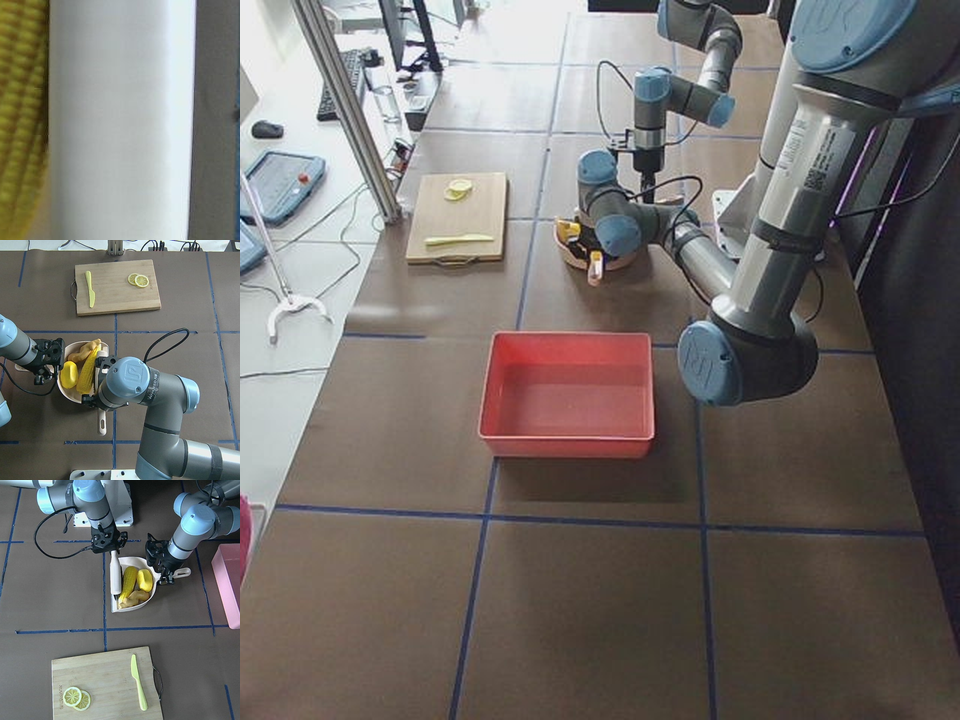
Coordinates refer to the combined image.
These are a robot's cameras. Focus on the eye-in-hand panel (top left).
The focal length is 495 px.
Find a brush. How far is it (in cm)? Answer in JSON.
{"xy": [123, 189], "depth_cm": 10.5}
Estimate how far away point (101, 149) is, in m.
0.106
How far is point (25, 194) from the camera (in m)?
0.172
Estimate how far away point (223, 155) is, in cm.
19.9
